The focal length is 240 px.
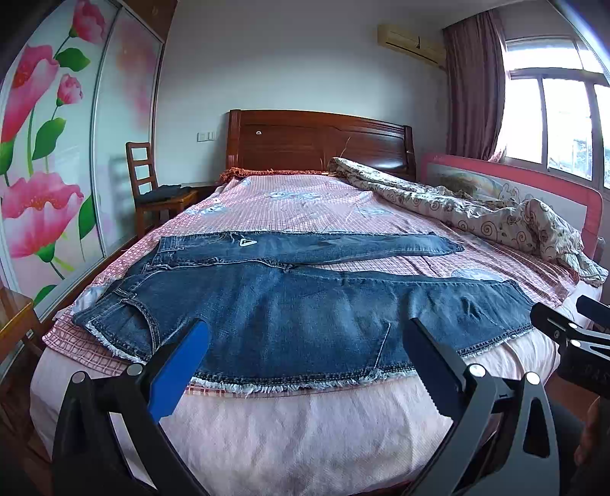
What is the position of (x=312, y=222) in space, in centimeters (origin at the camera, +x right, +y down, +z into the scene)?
(2.1, -9.4, 67.7)

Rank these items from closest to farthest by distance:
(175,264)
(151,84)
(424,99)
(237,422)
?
1. (237,422)
2. (175,264)
3. (151,84)
4. (424,99)

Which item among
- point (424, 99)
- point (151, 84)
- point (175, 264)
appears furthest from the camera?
point (424, 99)

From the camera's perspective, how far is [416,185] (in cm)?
142.9

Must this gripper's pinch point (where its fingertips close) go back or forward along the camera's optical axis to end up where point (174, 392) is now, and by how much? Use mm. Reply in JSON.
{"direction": "back", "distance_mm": 65}

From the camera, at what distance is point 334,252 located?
0.42 meters

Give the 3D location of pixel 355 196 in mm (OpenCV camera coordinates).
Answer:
(250, -293, 1140)

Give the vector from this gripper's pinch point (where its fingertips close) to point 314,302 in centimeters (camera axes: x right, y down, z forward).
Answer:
(1.1, 2.1, 14.4)

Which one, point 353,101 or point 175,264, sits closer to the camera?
point 175,264

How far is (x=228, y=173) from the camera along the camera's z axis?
1487 mm

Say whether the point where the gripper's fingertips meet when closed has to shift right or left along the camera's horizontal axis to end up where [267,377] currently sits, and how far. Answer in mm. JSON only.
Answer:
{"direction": "left", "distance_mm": 33}

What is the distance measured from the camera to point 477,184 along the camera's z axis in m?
1.36

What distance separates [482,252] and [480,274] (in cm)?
19.5

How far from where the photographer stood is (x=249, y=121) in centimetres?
181.1

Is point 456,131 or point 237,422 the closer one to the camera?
point 237,422

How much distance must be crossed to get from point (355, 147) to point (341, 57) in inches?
39.97

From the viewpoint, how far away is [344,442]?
13.9 cm

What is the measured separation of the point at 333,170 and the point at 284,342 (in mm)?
1747

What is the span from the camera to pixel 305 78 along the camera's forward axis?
5.810 feet

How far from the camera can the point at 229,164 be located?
1.83 m

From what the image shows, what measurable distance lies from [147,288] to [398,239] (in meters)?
0.49

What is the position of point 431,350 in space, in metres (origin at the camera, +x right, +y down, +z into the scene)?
(0.049, 0.037, 0.077)

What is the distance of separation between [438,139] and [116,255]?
3351mm

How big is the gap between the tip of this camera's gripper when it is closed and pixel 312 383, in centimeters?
8.8

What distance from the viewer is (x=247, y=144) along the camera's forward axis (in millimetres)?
1857

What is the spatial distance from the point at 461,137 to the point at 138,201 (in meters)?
3.06

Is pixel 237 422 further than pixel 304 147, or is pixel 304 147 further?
pixel 304 147
